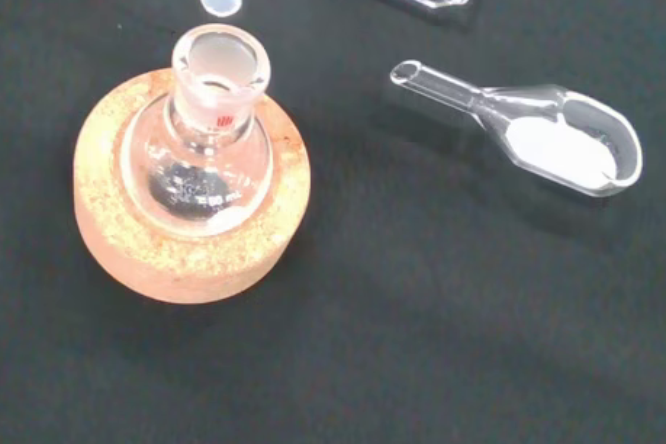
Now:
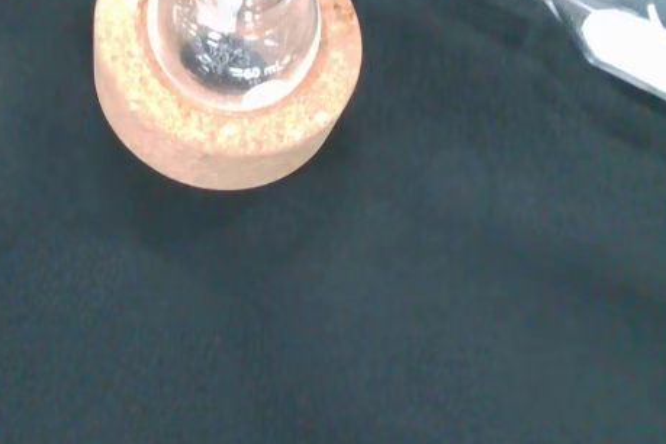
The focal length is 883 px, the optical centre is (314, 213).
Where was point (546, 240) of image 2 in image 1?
[485, 327]
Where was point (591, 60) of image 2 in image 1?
[515, 161]
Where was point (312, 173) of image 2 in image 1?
[273, 281]
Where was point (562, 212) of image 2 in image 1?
[498, 301]
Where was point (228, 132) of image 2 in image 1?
[196, 258]
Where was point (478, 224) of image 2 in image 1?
[424, 317]
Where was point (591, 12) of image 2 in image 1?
[511, 122]
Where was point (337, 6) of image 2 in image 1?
[286, 138]
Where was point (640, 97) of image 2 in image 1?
[561, 192]
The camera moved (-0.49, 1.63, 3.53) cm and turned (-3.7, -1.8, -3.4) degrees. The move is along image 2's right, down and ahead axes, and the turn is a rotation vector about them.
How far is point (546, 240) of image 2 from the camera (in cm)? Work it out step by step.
Match in image 1: (485, 327)
Lens distortion: small
With the camera's turn undone = (485, 327) rotated by (3.7, 1.8, 3.4) degrees = (507, 281)
Parallax in y = 281 - 240 = 41 px
Pixels from centre = 281 - 213 = 68 px
Depth = (focal length * move down - pixels from centre * move ahead) / parallax = (883 * 1.63 - 68 * 3.53) / 41 = (1439.29 - 240.04) / 41 = 1199.25 / 41 = 29.2 cm
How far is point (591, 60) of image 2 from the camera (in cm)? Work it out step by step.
Match in image 1: (515, 161)
Lens distortion: small
With the camera's turn undone = (515, 161) rotated by (3.7, 1.8, 3.4) degrees = (550, 116)
Parallax in y = 116 - 60 = 56 px
Pixels from centre = 116 - 213 = -97 px
Depth = (focal length * move down - pixels from centre * move ahead) / parallax = (883 * 1.63 - (-97) * 3.53) / 56 = (1439.29 - (-342.41)) / 56 = 1781.7 / 56 = 31.8 cm
